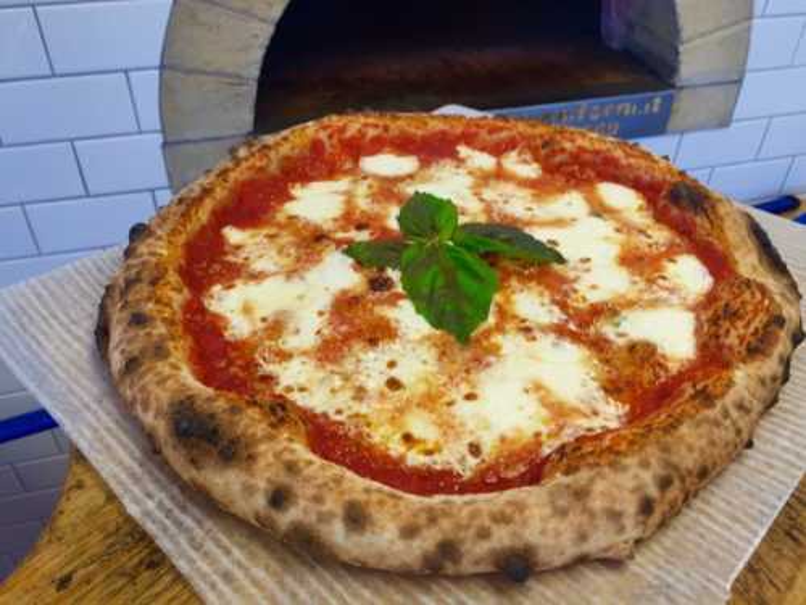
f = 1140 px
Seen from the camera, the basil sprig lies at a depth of 51.2 centimeters.
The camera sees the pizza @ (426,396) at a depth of 48.8 centimeters.
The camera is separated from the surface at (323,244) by 57.1 centimeters.
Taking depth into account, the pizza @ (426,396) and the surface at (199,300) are 12.7 centimeters apart.
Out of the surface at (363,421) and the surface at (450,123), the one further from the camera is the surface at (450,123).
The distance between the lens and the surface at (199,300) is 54.3 centimeters.
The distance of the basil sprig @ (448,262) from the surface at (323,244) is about 8.5 centimeters.
